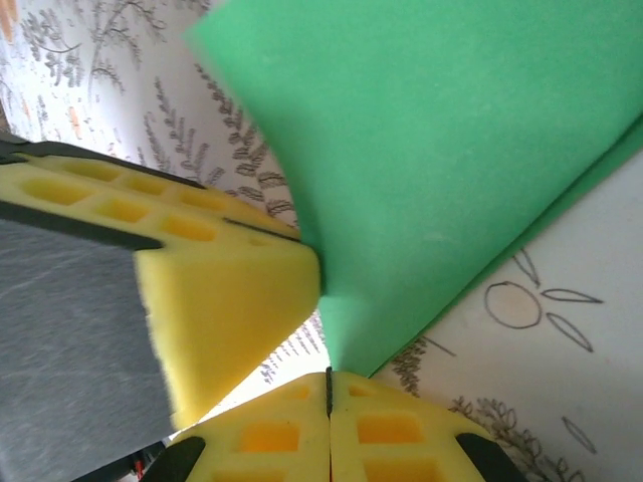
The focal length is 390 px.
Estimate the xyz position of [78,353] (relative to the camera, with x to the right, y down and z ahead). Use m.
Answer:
(-0.040, 0.018, 0.062)

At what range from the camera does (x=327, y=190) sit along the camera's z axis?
0.082 m

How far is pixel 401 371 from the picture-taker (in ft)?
0.272

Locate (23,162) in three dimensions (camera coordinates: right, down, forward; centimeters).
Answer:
(-6.0, -1.6, 7.7)

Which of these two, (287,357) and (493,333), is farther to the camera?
(287,357)

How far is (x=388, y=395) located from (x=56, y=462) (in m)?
0.061

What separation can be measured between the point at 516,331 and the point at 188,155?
0.106 m

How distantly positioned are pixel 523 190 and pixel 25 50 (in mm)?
313

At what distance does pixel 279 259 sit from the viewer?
0.076 metres

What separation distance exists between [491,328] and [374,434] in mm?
29

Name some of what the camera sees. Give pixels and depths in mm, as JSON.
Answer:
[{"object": "green paper", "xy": [442, 151], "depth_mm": 61}]

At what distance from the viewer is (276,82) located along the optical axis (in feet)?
0.275

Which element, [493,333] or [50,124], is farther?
[50,124]

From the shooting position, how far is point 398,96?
0.210 ft

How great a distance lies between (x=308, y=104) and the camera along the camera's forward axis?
0.259 ft

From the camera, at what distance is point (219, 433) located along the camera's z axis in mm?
63

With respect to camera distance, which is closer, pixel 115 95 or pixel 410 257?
pixel 410 257

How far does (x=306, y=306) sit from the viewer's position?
0.281 ft
